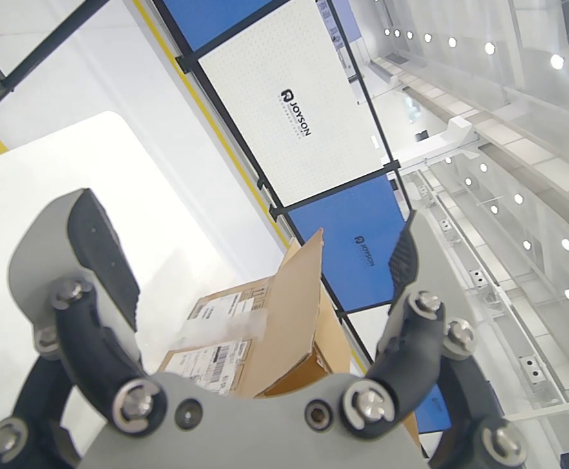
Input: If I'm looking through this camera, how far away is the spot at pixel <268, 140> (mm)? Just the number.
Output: 2598
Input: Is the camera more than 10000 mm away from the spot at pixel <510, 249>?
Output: No
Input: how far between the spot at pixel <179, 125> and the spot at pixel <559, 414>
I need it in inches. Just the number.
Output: 274.9
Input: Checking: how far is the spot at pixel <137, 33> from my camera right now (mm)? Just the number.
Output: 1786
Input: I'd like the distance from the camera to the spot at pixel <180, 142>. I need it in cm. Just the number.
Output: 191.1
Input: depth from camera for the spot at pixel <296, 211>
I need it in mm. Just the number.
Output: 3041
